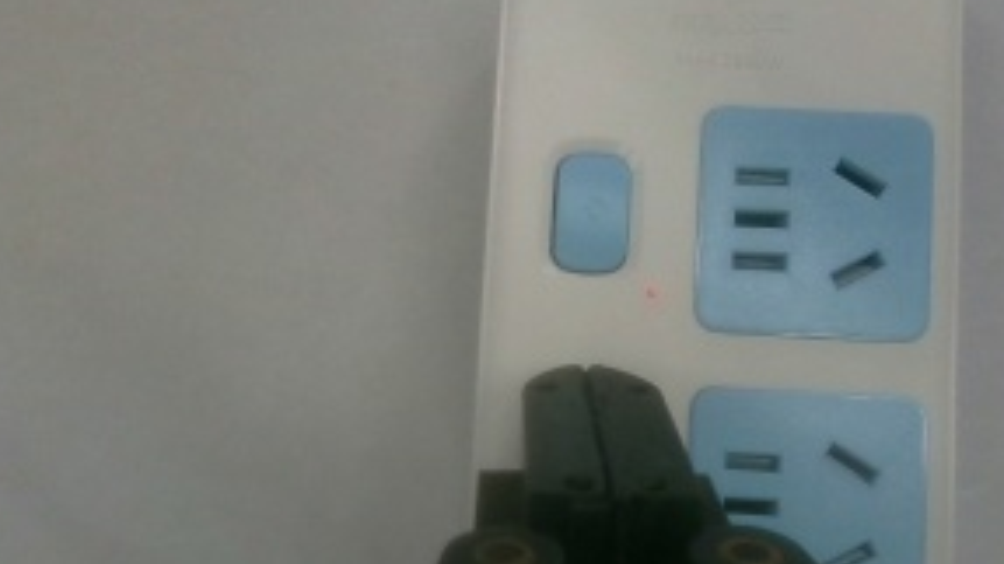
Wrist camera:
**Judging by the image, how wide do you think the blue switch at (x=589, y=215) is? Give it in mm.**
11 mm, roughly.

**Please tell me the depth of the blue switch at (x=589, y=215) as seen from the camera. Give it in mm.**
The camera is 112 mm from the blue switch at (x=589, y=215).

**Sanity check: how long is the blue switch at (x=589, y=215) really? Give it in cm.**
1.8 cm end to end.

